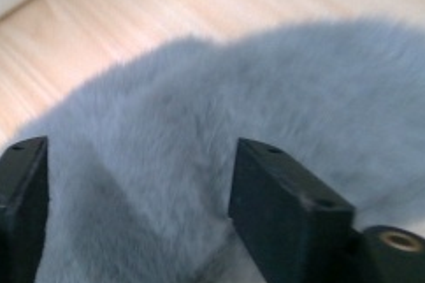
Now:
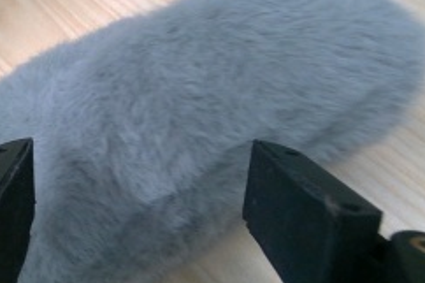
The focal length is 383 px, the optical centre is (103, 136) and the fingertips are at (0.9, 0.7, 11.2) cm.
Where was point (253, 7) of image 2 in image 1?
[327, 61]
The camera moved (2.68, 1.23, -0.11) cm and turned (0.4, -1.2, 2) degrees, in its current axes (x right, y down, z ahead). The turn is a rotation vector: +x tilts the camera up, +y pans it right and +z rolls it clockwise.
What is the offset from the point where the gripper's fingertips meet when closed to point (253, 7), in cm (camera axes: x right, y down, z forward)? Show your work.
Same point in image 1: (327, 61)
Lens distortion: small
With the camera's turn undone = (327, 61) rotated by (-0.4, 1.2, -2) degrees = (335, 55)
Disparity in x = 335 - 253 = 82 px
Pixels from centre = 335 - 103 = 232 px
Depth = (focal length · move right - pixels from centre · move ahead) / disparity = (383 · 2.68 - 232 · (-0.11)) / 82 = (1026.44 - (-25.52)) / 82 = 1051.96 / 82 = 12.8 cm
Right of the camera = (x - centre x) · depth / focal length = (253 - 103) · 12.8 / 383 = 5.0 cm
Down from the camera = (y - centre y) · depth / focal length = (7 - 136) · 12.8 / 383 = -4.3 cm
Offset = (right, down, depth) - fingertips = (5.0, -4.3, 12.8) - (0.9, 0.7, 11.2) = (4.1, -5.0, 1.6) cm
If I closed now, would that point be between the fingertips? no
